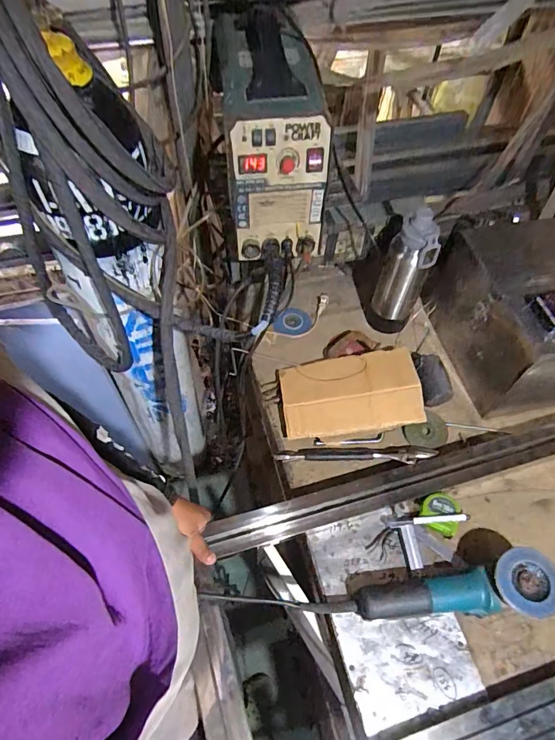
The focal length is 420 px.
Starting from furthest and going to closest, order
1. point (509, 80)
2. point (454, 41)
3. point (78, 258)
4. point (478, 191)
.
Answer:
point (509, 80), point (478, 191), point (454, 41), point (78, 258)

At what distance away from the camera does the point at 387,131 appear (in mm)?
1711

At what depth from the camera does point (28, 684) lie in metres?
0.167

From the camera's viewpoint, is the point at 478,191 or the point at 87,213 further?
the point at 478,191

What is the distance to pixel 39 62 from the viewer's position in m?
0.603

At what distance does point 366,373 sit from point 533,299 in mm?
301

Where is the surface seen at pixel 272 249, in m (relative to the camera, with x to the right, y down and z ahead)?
(-0.010, -0.203, 0.806)

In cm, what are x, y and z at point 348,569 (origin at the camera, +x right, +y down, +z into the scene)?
(11.9, 34.1, 65.8)

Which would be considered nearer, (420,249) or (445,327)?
(420,249)

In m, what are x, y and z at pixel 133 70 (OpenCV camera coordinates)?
(-0.261, -0.519, 0.850)

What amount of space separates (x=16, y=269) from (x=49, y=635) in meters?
1.370

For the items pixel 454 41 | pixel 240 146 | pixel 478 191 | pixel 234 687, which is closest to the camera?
pixel 234 687

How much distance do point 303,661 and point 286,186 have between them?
126.5 centimetres

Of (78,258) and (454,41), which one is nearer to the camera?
(78,258)

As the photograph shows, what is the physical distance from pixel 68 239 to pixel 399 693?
2.925ft

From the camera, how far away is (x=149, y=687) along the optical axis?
24.6 centimetres

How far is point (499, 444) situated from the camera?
0.766 metres

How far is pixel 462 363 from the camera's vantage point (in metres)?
0.912

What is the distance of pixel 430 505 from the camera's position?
70.6 cm

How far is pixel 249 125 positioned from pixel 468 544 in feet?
2.443

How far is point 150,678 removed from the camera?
0.836 feet

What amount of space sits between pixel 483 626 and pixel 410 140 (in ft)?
5.443

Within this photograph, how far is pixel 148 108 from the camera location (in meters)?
0.883
